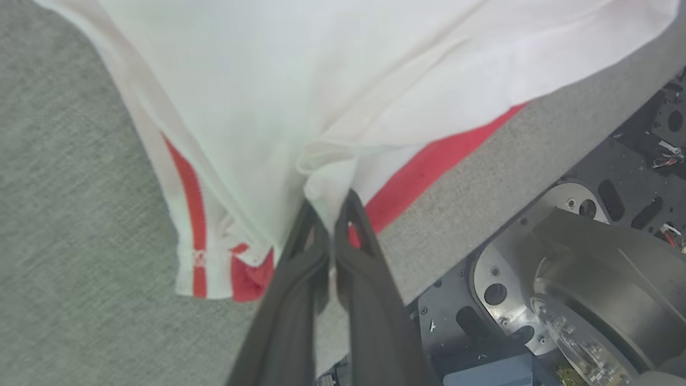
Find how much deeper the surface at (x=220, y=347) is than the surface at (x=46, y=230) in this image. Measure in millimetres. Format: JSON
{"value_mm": 30}

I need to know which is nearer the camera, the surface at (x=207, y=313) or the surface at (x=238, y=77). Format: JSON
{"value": "surface at (x=238, y=77)"}

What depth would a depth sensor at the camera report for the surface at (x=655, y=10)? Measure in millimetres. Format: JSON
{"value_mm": 127}

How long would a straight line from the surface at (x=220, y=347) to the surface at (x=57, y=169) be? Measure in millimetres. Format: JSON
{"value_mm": 79}

